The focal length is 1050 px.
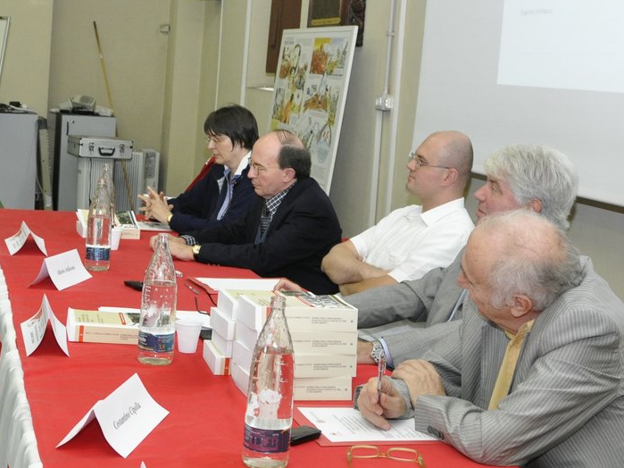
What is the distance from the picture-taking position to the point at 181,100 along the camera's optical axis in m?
8.73

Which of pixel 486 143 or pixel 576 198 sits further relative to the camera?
pixel 486 143

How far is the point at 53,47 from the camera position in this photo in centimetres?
881

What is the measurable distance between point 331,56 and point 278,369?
11.9 feet

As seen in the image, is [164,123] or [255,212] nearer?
[255,212]

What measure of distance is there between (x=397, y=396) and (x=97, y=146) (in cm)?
592

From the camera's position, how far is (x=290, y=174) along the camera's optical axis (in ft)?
12.9

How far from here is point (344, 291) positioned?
3.79 meters

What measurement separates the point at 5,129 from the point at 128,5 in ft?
5.96

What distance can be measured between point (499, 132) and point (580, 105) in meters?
0.51

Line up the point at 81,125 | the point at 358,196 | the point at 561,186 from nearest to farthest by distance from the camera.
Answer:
the point at 561,186 < the point at 358,196 < the point at 81,125

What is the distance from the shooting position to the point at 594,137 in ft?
10.7

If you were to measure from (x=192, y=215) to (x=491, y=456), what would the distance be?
3.35 metres

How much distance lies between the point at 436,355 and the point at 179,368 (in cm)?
59

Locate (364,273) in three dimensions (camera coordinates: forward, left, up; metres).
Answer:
(3.81, -0.18, -0.14)

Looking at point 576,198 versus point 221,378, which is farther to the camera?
point 576,198

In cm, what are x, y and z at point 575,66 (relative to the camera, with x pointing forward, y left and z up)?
(334, -80, 52)

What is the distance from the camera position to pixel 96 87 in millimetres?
8973

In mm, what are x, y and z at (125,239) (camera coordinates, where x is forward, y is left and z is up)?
(3814, 690, -21)

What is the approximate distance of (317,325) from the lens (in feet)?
6.77

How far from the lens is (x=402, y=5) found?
4.74m

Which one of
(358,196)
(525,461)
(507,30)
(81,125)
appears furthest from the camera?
(81,125)

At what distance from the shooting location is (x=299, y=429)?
73.5 inches
